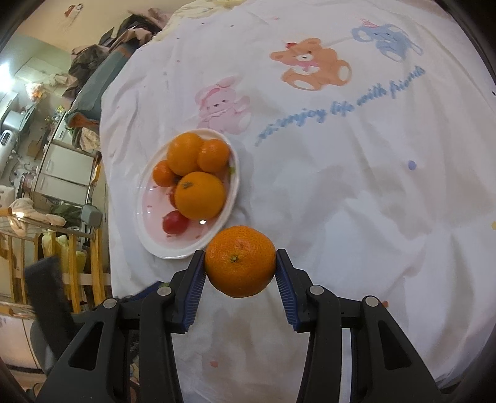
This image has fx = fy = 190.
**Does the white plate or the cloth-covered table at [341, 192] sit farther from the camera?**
the white plate

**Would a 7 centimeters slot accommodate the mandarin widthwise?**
yep

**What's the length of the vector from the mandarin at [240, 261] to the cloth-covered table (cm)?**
12.9 centimeters

